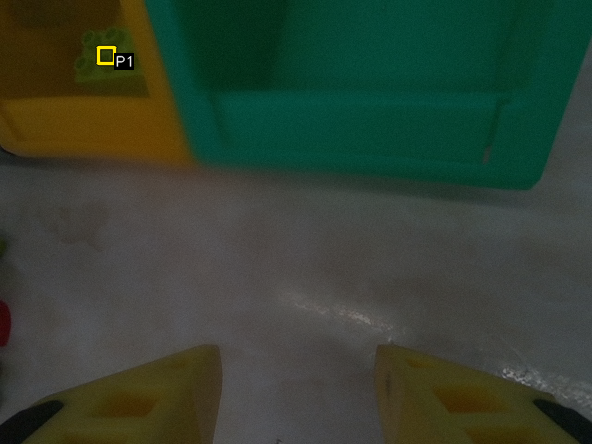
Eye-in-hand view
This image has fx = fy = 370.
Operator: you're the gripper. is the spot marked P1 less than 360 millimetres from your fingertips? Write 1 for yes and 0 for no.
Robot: 1
